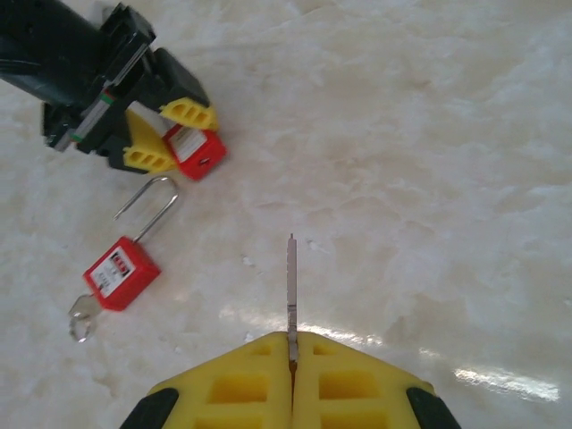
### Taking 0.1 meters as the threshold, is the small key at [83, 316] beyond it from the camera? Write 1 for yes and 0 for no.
1

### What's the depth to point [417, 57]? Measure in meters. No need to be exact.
0.28 meters.

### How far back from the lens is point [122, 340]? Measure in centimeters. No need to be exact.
27 centimeters.

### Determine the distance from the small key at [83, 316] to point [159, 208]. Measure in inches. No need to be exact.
4 inches.

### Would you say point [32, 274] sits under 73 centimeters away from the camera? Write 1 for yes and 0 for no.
1

